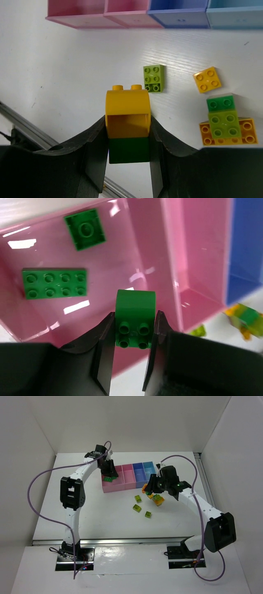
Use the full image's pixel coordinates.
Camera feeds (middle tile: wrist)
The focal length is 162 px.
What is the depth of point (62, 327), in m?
0.209
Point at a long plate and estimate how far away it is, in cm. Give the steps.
Position in the image: (54, 283)
Edges: (54, 269), (54, 298)
Size in the image = 298 - 269 = 29 px
Physical size ≈ 3.2 cm
Depth = focal length × physical size / size in the image = 162 × 3.2 / 29 = 17.9 cm
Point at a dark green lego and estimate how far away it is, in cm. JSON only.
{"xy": [135, 317], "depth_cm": 12.9}
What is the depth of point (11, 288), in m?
0.149
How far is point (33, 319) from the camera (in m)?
0.168
